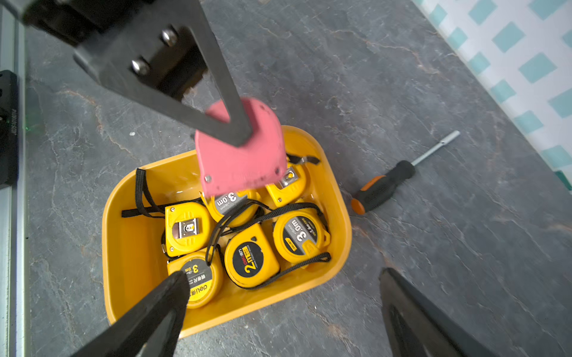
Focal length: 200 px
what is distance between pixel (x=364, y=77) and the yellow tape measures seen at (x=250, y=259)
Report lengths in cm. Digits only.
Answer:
32
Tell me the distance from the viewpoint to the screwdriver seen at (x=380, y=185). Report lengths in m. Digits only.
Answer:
0.25
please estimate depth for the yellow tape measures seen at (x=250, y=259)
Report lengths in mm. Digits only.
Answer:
227
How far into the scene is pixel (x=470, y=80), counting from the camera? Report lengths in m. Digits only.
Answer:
0.34
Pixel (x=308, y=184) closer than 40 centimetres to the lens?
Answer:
Yes.
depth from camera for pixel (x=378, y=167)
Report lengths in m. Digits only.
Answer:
0.29
